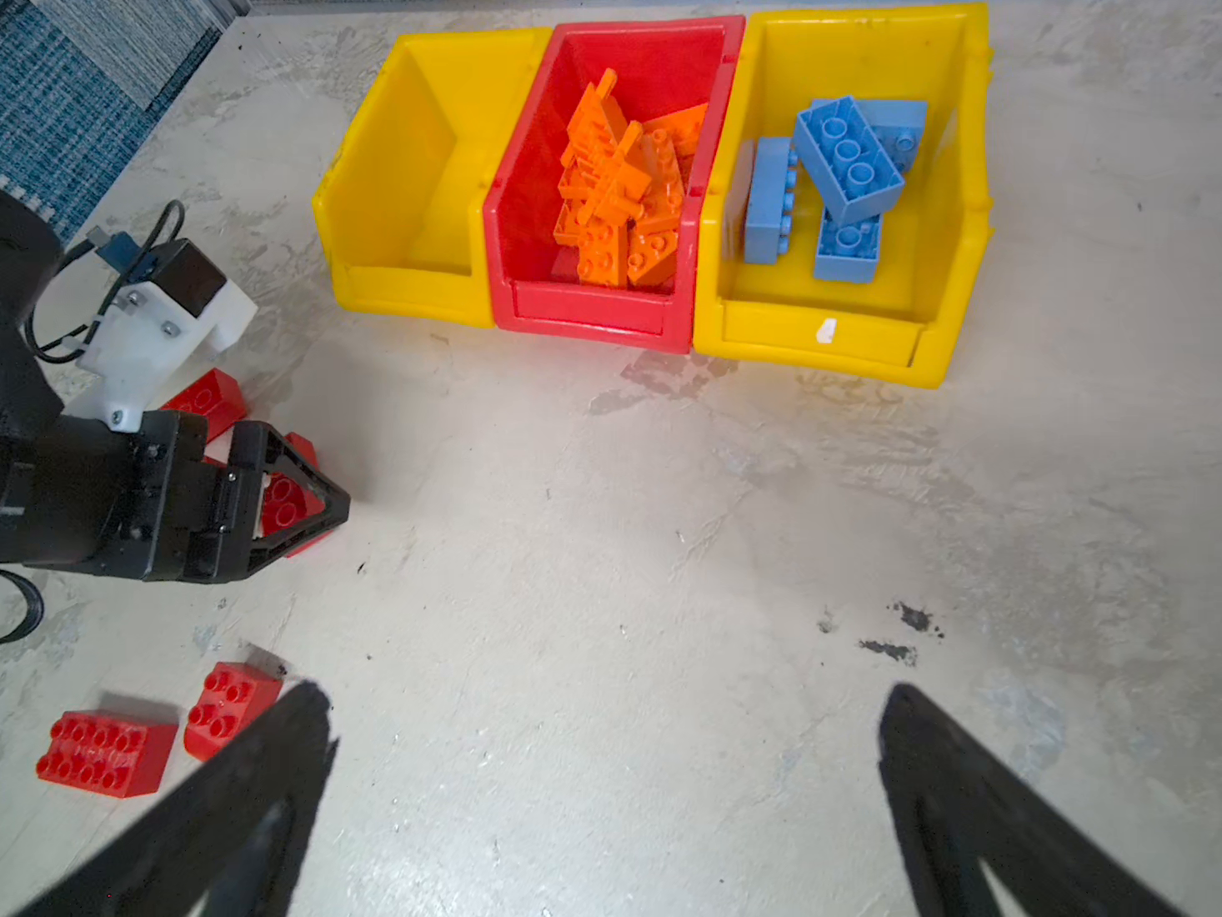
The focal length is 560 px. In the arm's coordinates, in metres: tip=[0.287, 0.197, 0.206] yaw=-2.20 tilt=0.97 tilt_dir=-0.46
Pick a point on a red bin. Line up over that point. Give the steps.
Red bin: at (593, 318)
Going straight down, the gripper lands at: (698, 726)
Error right in the image ≈ -0.038 m
Error up in the image ≈ 0.190 m
Image right, in the arm's axes = (cos(yaw), sin(yaw)) = (cos(-2.20), sin(-2.20)) = (-0.589, -0.808)
Image up, in the arm's axes = (-sin(yaw), cos(yaw)) = (0.808, -0.589)
Move = error right × image right + error up × image up = -0.038 × (-0.589, -0.808) + 0.190 × (0.808, -0.589) = (0.176, -0.081) m
New position = tip + move = (0.287, 0.197) + (0.176, -0.081) = (0.463, 0.116) m
Length of the move = √(0.176² + (-0.081)²) = 0.194 m
Lined up already (within 0.02 m)? 0.194 ≥ 0.02, so no
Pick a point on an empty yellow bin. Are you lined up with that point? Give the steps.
Empty yellow bin: at (412, 284)
Going straight down, the gripper lands at: (698, 726)
Error right in the image ≈ -0.153 m
Error up in the image ≈ 0.230 m
Image right, in the arm's axes = (cos(yaw), sin(yaw)) = (cos(-2.20), sin(-2.20)) = (-0.589, -0.808)
Image up, in the arm's axes = (-sin(yaw), cos(yaw)) = (0.808, -0.589)
Move = error right × image right + error up × image up = -0.153 × (-0.589, -0.808) + 0.230 × (0.808, -0.589) = (0.276, -0.012) m
New position = tip + move = (0.287, 0.197) + (0.276, -0.012) = (0.563, 0.185) m
Length of the move = √(0.276² + (-0.012)²) = 0.276 m
Lined up (within 0.02 m)? 0.276 ≥ 0.02, so no
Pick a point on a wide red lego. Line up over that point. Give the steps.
Wide red lego: at (107, 752)
Going straight down, the gripper lands at: (698, 726)
Error right in the image ≈ -0.316 m
Error up in the image ≈ -0.009 m
Image right, in the arm's axes = (cos(yaw), sin(yaw)) = (cos(-2.20), sin(-2.20)) = (-0.589, -0.808)
Image up, in the arm's axes = (-sin(yaw), cos(yaw)) = (0.808, -0.589)
Move = error right × image right + error up × image up = -0.316 × (-0.589, -0.808) + (-0.009) × (0.808, -0.589) = (0.179, 0.261) m
New position = tip + move = (0.287, 0.197) + (0.179, 0.261) = (0.466, 0.458) m
Length of the move = √(0.179² + 0.261²) = 0.316 m
Lined up already (within 0.02 m)? 0.316 ≥ 0.02, so no
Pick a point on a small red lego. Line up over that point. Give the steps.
Small red lego: at (230, 709)
Going straight down, the gripper lands at: (698, 726)
Error right in the image ≈ -0.243 m
Error up in the image ≈ 0.010 m
Image right, in the arm's axes = (cos(yaw), sin(yaw)) = (cos(-2.20), sin(-2.20)) = (-0.589, -0.808)
Image up, in the arm's axes = (-sin(yaw), cos(yaw)) = (0.808, -0.589)
Move = error right × image right + error up × image up = -0.243 × (-0.589, -0.808) + 0.010 × (0.808, -0.589) = (0.151, 0.190) m
New position = tip + move = (0.287, 0.197) + (0.151, 0.190) = (0.438, 0.387) m
Length of the move = √(0.151² + 0.190²) = 0.243 m
Lined up already (within 0.02 m)? 0.243 ≥ 0.02, so no
